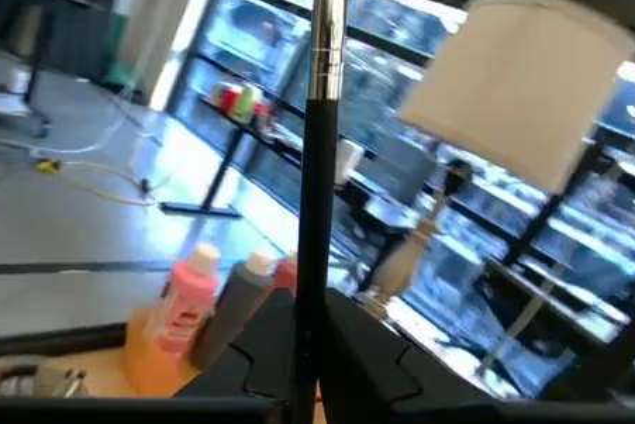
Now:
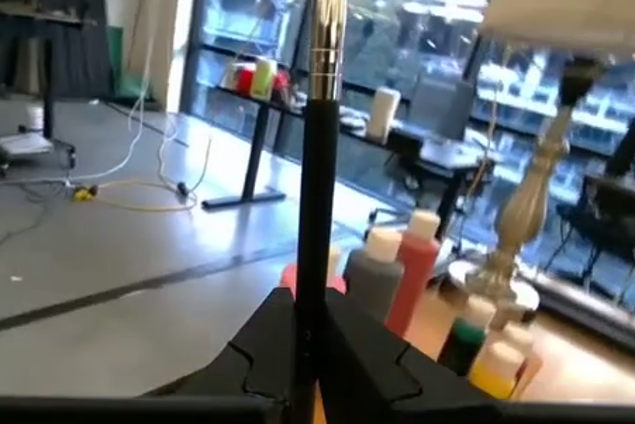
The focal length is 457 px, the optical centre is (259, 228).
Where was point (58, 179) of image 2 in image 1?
[25, 145]
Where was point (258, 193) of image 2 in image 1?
[216, 207]
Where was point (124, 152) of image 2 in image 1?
[98, 136]
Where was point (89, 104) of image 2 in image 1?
[76, 81]
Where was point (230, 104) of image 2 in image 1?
[215, 116]
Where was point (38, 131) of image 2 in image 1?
[18, 94]
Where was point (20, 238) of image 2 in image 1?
out of view
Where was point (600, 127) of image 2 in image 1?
hidden
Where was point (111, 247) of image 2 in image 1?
[61, 223]
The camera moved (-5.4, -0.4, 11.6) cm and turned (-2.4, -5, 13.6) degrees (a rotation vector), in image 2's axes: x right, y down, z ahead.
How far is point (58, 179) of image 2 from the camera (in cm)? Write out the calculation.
Match in image 1: (25, 145)
Lens distortion: small
Corrected for the turn = (25, 145) rotated by (2.4, 5, -13.6) degrees = (57, 180)
Shift in x = 57 - 58 = -1 px, too small to triangulate
Estimated depth ≈ 291.8 cm
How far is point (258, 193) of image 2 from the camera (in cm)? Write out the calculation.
Match in image 1: (216, 207)
Lens distortion: small
Corrected for the turn = (216, 207) rotated by (2.4, 5, -13.6) degrees = (250, 194)
Shift in x = 250 - 258 = -8 px, too small to triangulate
Estimated depth ≈ 340.2 cm
